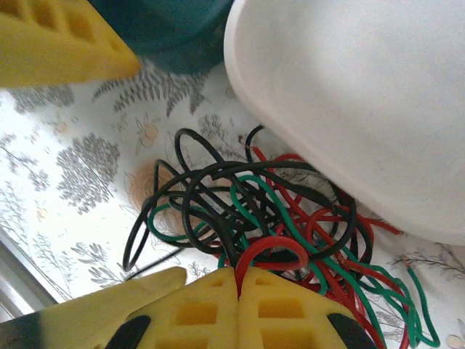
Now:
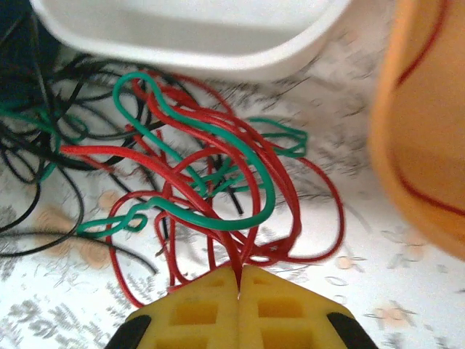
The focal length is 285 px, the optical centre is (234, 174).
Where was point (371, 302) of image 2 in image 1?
out of view
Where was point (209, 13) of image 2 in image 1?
[416, 50]
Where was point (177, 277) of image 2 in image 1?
hidden
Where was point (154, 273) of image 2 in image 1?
hidden
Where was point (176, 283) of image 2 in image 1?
hidden
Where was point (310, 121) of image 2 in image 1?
out of view
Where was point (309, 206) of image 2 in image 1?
[441, 276]
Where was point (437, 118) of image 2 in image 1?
out of view
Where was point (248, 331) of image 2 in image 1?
on the gripper
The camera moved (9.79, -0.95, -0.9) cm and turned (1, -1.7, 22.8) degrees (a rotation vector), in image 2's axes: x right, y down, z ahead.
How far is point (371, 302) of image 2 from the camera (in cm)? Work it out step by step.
In image 1: out of view, so can't triangulate
Depth by eye: about 16.4 cm
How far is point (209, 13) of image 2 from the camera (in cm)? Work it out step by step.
In image 1: (416, 50)
Lens distortion: small
Without the rotation = (416, 50) rotated by (-1, 1.7, -22.8) degrees = (364, -9)
Disparity in x = 364 - 209 = 155 px
Pixels from centre = 364 - 234 = 130 px
Depth = (focal length * move right - pixels from centre * move ahead) / disparity = (285 * 9.79 - 130 * (-0.9)) / 155 = (2790.15 - (-117)) / 155 = 2907.15 / 155 = 18.8 cm
